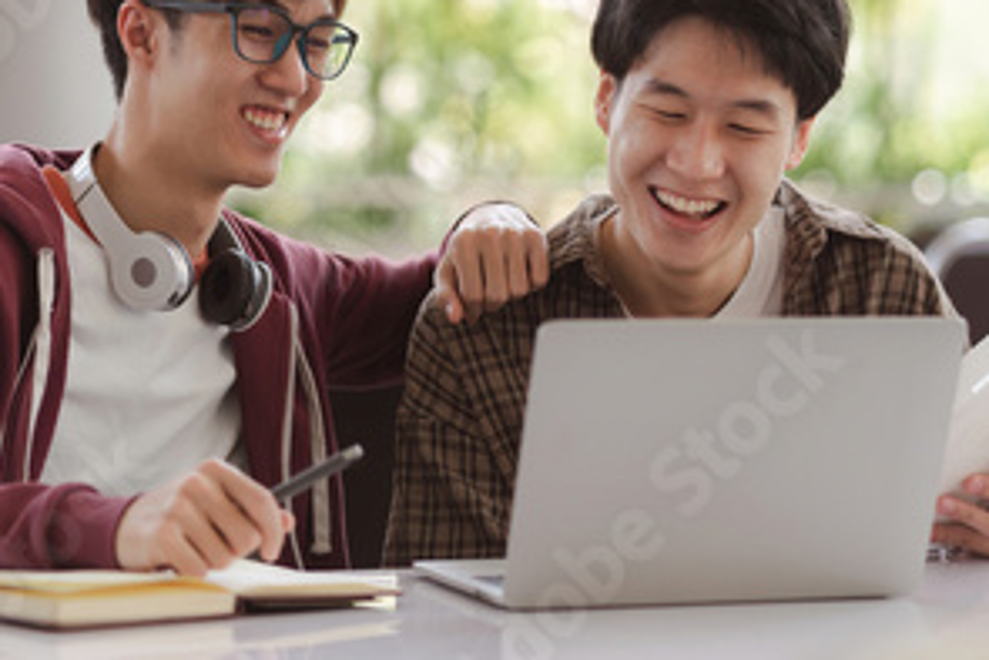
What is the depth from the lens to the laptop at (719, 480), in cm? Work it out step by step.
Edge pixels: (517, 463), (944, 456)
Actual size parallel to the image plane ≈ 30.2 cm
Size in pixels = √((944 - 517)² + (463 - 456)²) = 427 px
Focal length ≈ 2460 px
Depth = focal length · actual size / size in pixels = 2460 · 30.2 / 427 = 174.0 cm
